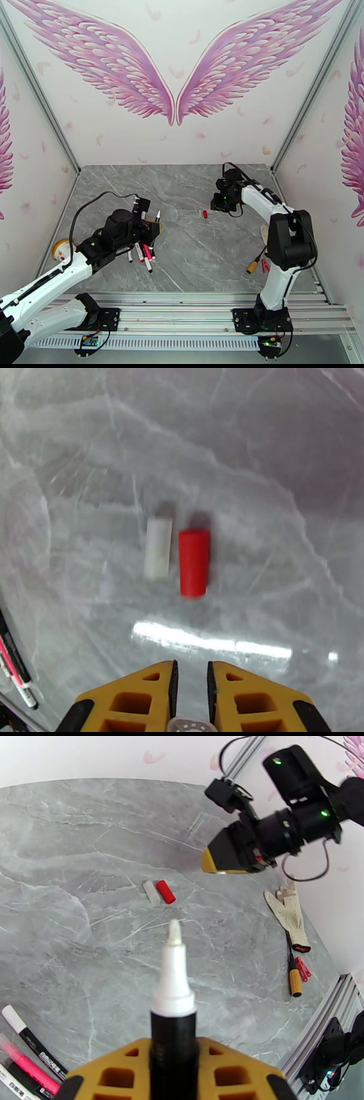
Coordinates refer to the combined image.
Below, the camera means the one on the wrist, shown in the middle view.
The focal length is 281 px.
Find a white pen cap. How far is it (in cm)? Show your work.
Pixel: (159, 548)
Endpoints: (155, 580), (160, 516)
Span in the image = √((160 − 155)² + (580 − 516)²) = 64 px
Physical span ≈ 4.0 cm
Depth = focal length × physical span / span in the image = 281 × 4.0 / 64 = 17.6 cm
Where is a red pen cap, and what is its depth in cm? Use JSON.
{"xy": [194, 563], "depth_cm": 15.7}
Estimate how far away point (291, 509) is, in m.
0.145
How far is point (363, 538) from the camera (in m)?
0.132
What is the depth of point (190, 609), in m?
0.178
